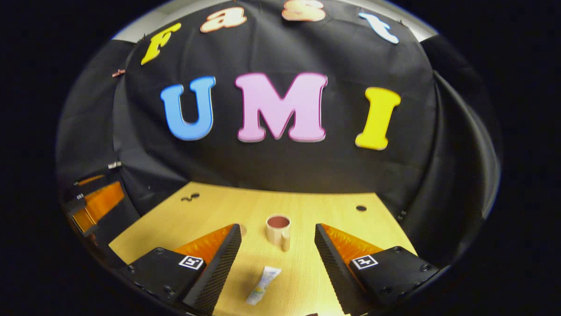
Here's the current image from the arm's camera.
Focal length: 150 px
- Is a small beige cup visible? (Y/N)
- Y
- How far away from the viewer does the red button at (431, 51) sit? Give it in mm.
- There isn't a red button in this view.
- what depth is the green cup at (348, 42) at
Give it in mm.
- I can't tell, because I don't see any green cup.
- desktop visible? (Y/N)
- Y
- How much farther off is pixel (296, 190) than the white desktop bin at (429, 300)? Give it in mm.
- No white desktop bin in view, so I can't say.
